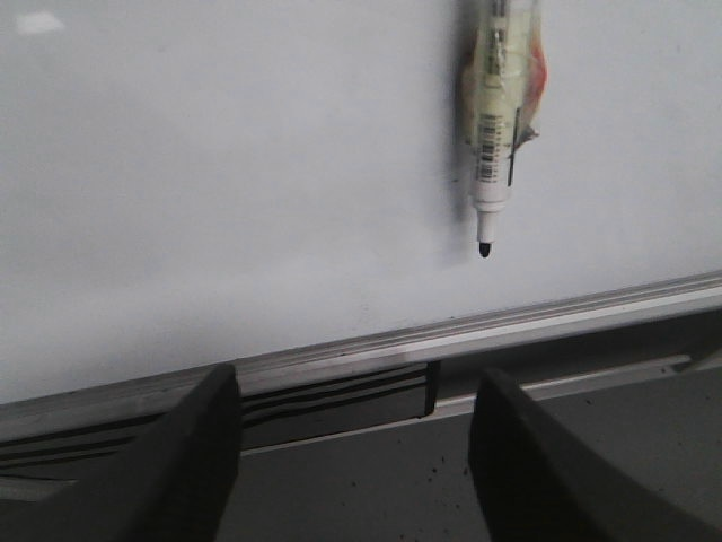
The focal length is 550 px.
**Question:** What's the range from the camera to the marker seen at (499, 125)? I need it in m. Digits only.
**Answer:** 0.18

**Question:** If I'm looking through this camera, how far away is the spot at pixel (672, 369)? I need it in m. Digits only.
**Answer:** 0.64

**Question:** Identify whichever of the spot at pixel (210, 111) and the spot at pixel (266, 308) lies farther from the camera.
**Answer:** spot at pixel (266, 308)

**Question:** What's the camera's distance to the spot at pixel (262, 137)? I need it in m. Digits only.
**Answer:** 0.20

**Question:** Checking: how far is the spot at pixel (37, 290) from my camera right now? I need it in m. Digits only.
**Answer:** 0.22

